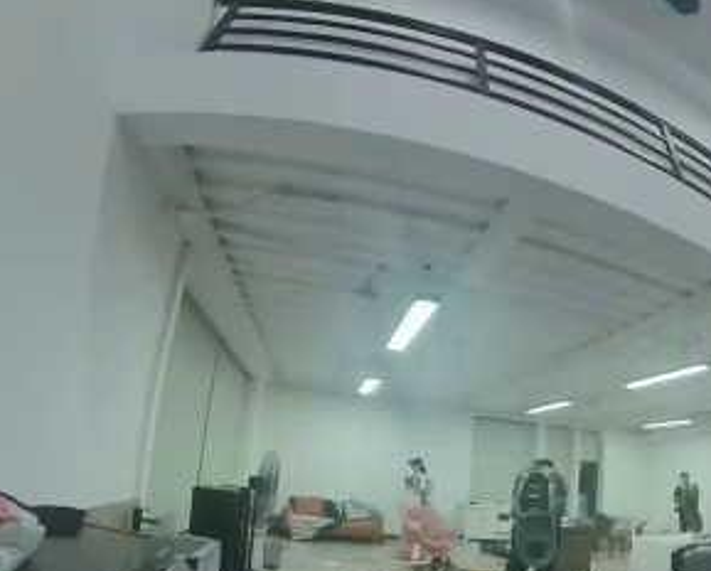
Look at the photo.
Work out how far pixel (323, 254) is from the railed gallery at (515, 82). (Unit: metres)

Going straight from pixel (323, 254) to the railed gallery at (515, 82) covers 1.84 m.

Depth to the railed gallery at (515, 82), please. (Unit: metres)

The camera sees the railed gallery at (515, 82) at a depth of 2.25 m.

Which of these two is further from the camera: pixel (350, 92), pixel (448, 210)?

From the camera's viewpoint, the farther of pixel (350, 92) and pixel (448, 210) is pixel (448, 210).

